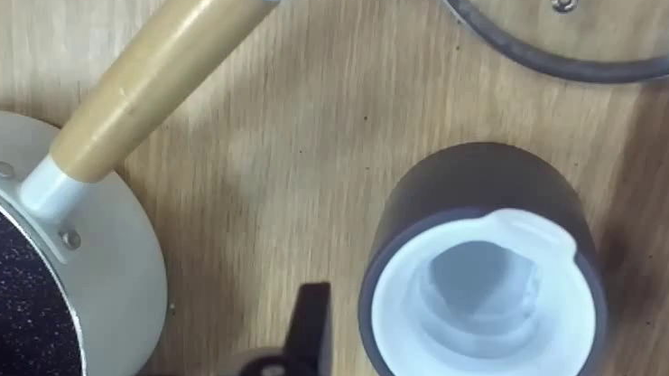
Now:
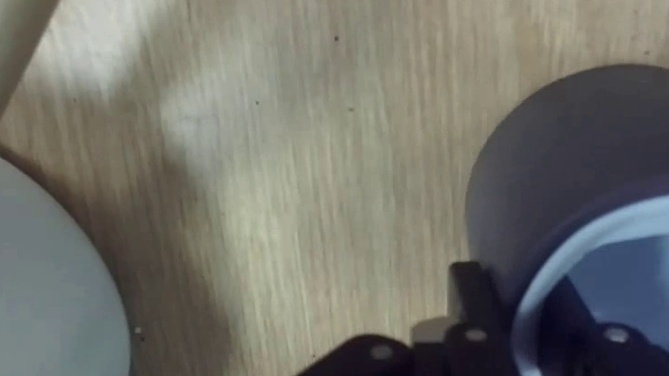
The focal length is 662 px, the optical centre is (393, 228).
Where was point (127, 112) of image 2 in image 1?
[204, 142]
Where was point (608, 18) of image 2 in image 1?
[553, 137]
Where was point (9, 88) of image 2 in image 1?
[161, 122]
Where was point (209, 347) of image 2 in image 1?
[224, 328]
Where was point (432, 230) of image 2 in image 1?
hidden
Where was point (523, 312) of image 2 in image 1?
moved
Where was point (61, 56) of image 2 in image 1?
hidden
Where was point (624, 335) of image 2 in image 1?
on the gripper
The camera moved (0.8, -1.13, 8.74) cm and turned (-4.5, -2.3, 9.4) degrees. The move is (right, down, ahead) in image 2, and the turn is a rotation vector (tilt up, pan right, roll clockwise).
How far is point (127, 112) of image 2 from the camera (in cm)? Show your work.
Same point in image 1: (204, 142)
Lens distortion: small
With the camera's turn undone = (204, 142) rotated by (4.5, 2.3, -9.4) degrees = (215, 120)
Parallax in x = 215 - 127 = 88 px
Pixels from centre = 215 - 393 = -178 px
Depth = (focal length × move right - pixels from centre × move ahead) / parallax = (662 × 0.8 - (-178) × 8.74) / 88 = (529.6 - (-1555.72)) / 88 = 2085.32 / 88 = 23.7 cm
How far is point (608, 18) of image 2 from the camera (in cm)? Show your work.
Same point in image 1: (553, 137)
Lens distortion: small
With the camera's turn undone = (553, 137) rotated by (4.5, 2.3, -9.4) degrees = (562, 54)
Parallax in x = 562 - 608 = -46 px
Pixels from centre = 562 - 393 = 169 px
Depth = (focal length × move right - pixels from centre × move ahead) / parallax = (662 × 0.8 - 169 × 8.74) / (-46) = (529.6 - 1477.06) / (-46) = -947.46 / (-46) = 20.6 cm
